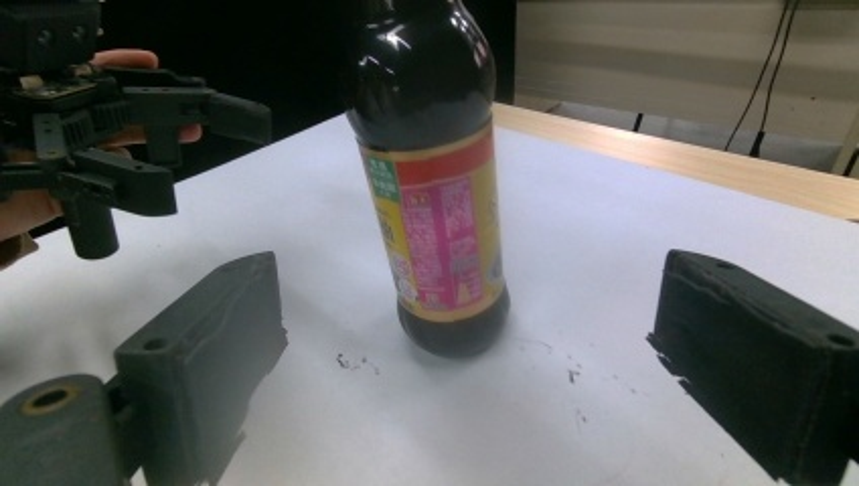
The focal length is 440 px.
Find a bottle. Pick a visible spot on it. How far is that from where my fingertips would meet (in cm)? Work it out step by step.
Where the fingertips would meet: pixel (463, 268), depth ≈ 11.2 cm
Bottle: pixel (418, 94), depth ≈ 15.9 cm
Ahead = object depth - fingertip depth = 15.9 - 11.2 = 4.7 cm
Right of the fingertips ≈ -1.3 cm
Down from the fingertips ≈ -6.0 cm
Distance = sqrt(ahead^2 + right^2 + down^2) = sqrt(4.7^2 + (-1.3)^2 + (-6.0)^2) = 7.7 cm
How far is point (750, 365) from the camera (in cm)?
7.0
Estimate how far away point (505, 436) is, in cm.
20.9
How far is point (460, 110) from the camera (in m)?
0.167
